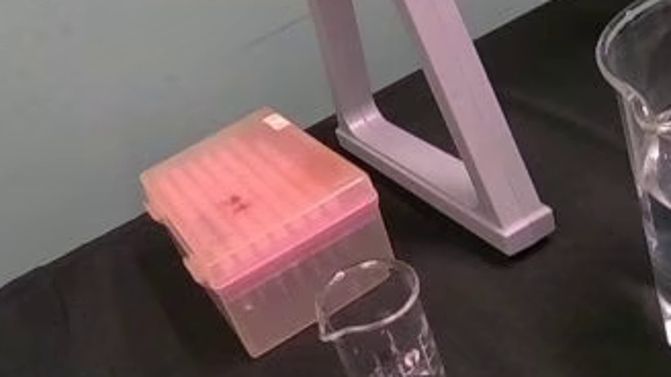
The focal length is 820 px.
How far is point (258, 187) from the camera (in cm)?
34.4
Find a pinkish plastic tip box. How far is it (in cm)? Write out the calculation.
Pixel: (264, 212)
Endpoints: (191, 273), (349, 164)
Apparent span = sqrt((349 - 191)^2 + (273 - 164)^2) = 192 px
Actual span ≈ 7.6 cm
Depth = focal length * actual span / apparent span = 820 * 7.6 / 192 = 32.5 cm
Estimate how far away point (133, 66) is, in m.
0.69
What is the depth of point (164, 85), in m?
0.71
